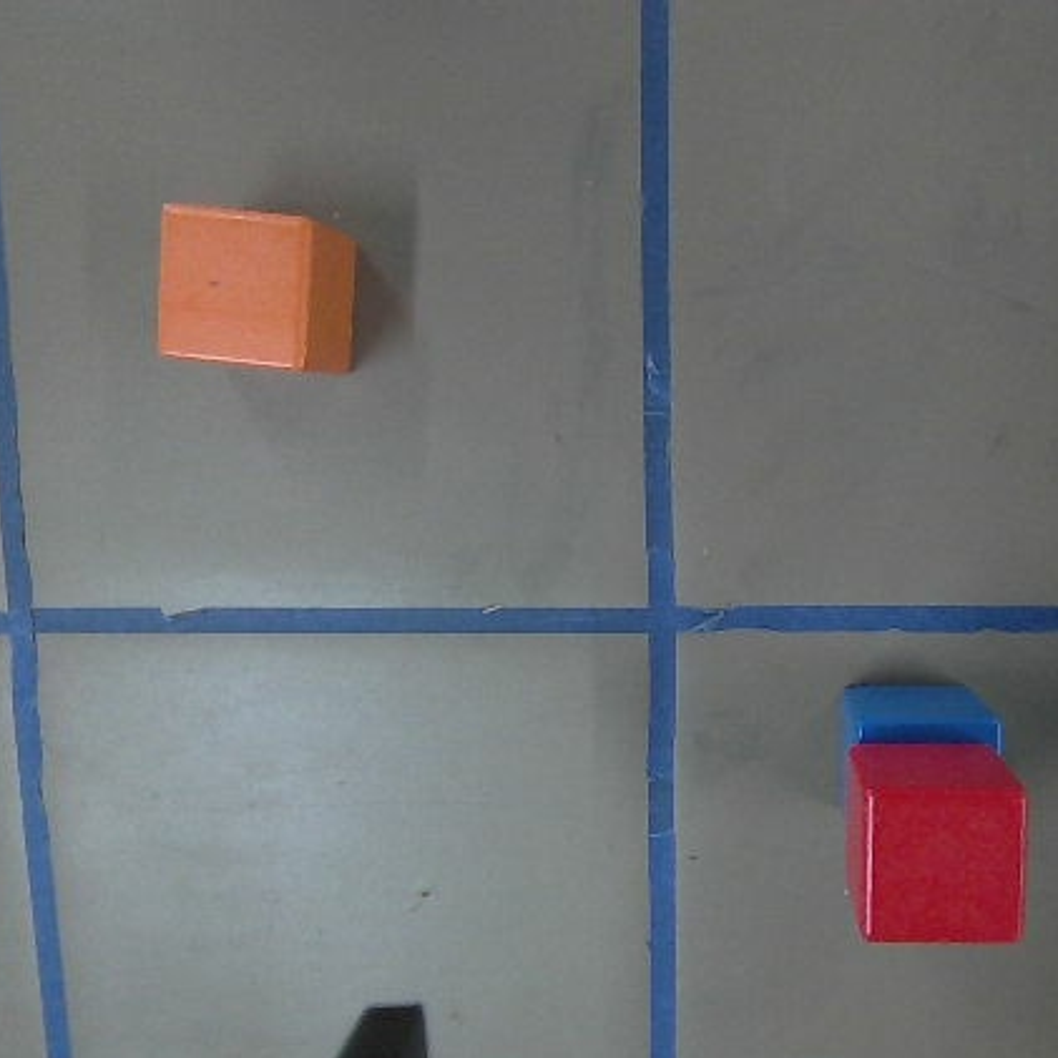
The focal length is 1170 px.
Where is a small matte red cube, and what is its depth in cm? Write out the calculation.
Pixel: (931, 810)
Opposite edges: (937, 745), (937, 941)
Apparent span = 941 − 745 = 196 px
True span ≈ 6.2 cm
Distance = focal length × true span / apparent span = 1170 × 6.2 / 196 = 37.0 cm
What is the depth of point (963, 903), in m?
0.354
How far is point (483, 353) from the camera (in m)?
0.426
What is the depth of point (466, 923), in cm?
46.1
